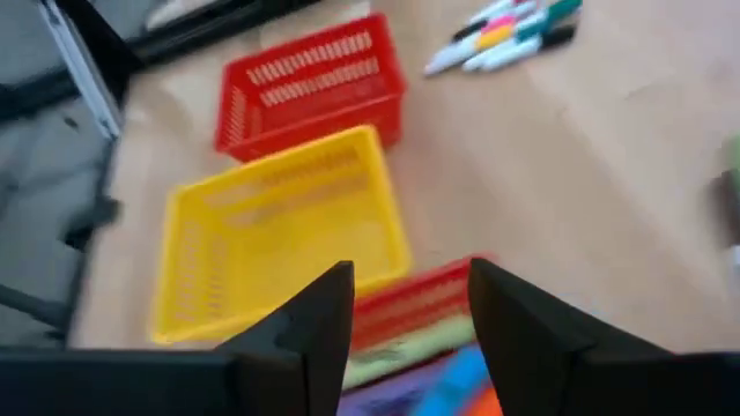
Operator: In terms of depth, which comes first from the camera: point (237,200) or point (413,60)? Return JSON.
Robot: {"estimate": "point (237,200)"}
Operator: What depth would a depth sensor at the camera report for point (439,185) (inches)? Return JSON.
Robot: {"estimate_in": 11.0}
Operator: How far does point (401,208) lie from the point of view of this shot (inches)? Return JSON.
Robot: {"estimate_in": 10.9}
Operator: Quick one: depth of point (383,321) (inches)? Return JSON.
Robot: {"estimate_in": 8.0}
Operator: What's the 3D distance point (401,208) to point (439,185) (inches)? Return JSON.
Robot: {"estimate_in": 1.3}
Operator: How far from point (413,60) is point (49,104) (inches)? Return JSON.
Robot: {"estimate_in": 19.3}
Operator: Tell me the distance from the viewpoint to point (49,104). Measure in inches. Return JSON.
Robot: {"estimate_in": 19.5}
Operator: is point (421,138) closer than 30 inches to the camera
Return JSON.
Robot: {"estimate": true}
